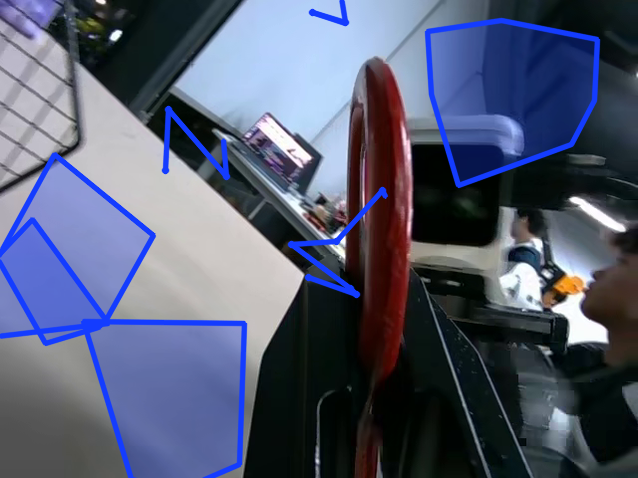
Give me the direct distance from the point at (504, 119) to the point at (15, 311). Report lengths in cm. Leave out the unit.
21.6

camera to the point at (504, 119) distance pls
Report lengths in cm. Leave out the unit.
13.4

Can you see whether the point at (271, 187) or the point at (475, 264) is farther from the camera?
point at (271, 187)

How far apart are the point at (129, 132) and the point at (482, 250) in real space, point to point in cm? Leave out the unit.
50.5

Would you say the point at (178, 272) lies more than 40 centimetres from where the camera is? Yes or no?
no

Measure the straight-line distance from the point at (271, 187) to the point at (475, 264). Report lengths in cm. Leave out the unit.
111.6

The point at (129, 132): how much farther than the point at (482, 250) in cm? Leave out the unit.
36.8

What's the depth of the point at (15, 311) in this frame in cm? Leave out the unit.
17.4

